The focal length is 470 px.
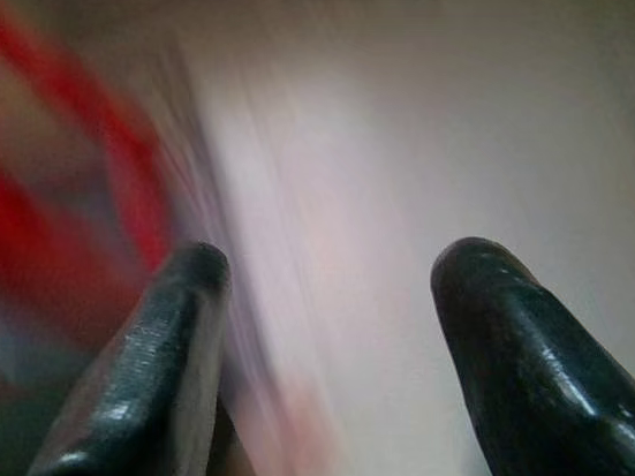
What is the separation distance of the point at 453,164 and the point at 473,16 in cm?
30.0

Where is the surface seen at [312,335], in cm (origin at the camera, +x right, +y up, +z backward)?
(-0.7, -15.2, -71.8)

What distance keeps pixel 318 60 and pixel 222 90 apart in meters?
0.189

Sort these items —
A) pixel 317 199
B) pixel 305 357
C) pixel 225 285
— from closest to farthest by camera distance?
1. pixel 225 285
2. pixel 305 357
3. pixel 317 199

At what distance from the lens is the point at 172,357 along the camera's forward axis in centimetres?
6.0

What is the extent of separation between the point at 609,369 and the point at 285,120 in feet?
2.726

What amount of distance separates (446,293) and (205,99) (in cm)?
85.0

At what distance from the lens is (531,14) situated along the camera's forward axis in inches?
35.05

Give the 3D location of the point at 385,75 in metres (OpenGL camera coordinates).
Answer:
(0.127, 0.302, -0.869)

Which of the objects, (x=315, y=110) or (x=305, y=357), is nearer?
(x=305, y=357)

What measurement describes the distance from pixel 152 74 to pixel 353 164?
1.423ft

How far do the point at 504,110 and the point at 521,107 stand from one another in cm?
3.2

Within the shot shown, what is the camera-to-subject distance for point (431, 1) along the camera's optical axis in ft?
2.974

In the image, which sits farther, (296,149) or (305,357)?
(296,149)

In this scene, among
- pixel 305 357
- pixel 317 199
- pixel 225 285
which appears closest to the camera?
pixel 225 285

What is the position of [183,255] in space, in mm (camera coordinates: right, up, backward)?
(-25, -3, -87)

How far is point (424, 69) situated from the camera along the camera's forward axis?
87.0cm

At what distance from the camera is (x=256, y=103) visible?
864 mm

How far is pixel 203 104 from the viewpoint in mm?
864

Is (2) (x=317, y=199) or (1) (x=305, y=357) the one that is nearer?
(1) (x=305, y=357)

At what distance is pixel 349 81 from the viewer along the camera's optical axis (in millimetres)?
867

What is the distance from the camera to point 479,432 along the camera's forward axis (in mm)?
83

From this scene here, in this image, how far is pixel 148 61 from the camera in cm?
91.1
